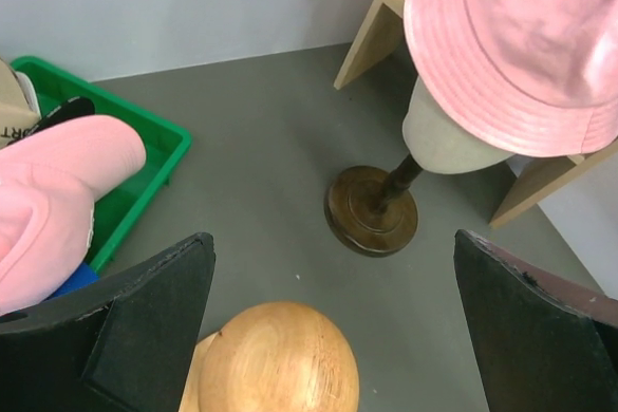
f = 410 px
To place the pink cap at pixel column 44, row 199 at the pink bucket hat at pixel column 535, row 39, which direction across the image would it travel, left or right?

Right.

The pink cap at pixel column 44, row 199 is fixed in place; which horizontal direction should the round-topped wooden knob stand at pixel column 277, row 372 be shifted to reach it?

Left.

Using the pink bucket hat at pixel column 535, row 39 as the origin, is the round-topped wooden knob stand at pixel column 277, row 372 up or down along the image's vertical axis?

Down.

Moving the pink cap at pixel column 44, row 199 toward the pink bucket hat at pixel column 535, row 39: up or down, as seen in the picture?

Up.

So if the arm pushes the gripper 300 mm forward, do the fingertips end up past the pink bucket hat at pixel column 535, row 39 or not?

Yes.

